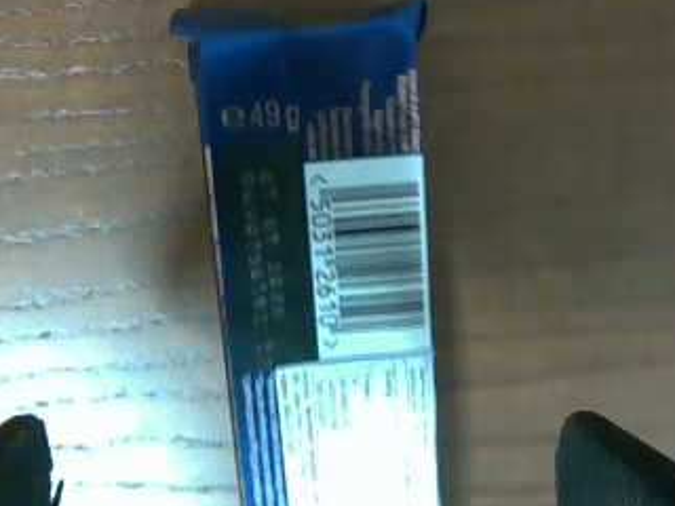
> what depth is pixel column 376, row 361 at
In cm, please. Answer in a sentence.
The camera is separated from pixel column 376, row 361 by 11.2 cm.
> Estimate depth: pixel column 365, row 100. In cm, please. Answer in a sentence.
Pixel column 365, row 100 lies at roughly 10.1 cm from the camera.
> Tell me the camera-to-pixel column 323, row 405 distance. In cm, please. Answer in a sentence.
The z-distance from the camera to pixel column 323, row 405 is 11.3 cm.
